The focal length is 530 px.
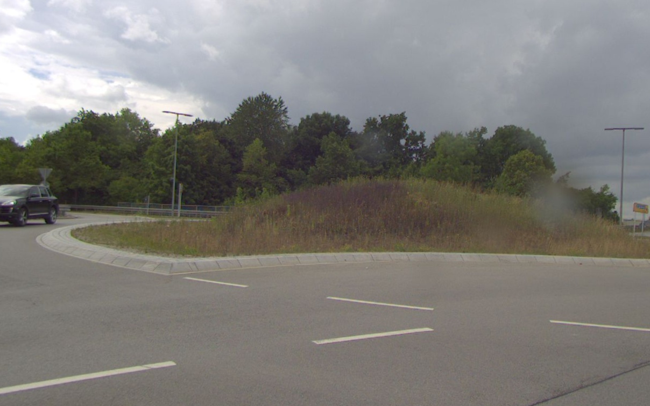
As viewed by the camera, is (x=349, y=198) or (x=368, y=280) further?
(x=349, y=198)

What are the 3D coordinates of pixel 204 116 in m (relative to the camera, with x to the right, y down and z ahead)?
(-16.09, -11.04, 70.22)

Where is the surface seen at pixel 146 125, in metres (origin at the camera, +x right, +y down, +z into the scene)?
(-25.86, -10.72, 75.57)

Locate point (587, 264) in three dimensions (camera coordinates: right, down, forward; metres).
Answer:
(6.55, 1.46, 13.42)

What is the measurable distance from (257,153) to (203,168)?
6.51 metres

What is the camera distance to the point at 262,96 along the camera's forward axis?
227 feet

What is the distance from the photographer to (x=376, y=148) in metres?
79.0

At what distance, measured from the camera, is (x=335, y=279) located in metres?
9.42

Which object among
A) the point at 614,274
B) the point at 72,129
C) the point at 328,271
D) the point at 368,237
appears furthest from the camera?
the point at 72,129

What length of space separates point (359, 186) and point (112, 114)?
61.1 metres

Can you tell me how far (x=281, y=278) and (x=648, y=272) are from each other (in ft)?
28.5

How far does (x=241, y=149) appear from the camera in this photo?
64.6m

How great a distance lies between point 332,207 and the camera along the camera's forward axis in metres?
21.3

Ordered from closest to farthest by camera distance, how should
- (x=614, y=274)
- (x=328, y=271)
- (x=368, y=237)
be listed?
1. (x=328, y=271)
2. (x=614, y=274)
3. (x=368, y=237)

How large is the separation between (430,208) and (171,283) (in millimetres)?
14210

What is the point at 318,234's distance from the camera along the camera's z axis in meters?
18.2

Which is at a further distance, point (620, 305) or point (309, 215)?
point (309, 215)

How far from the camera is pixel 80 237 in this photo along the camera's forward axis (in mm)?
14466

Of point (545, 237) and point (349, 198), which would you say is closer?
point (545, 237)

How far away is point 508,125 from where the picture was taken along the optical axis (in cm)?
7345

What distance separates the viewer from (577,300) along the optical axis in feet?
27.5

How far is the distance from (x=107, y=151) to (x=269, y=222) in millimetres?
58749

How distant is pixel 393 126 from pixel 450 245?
2265 inches
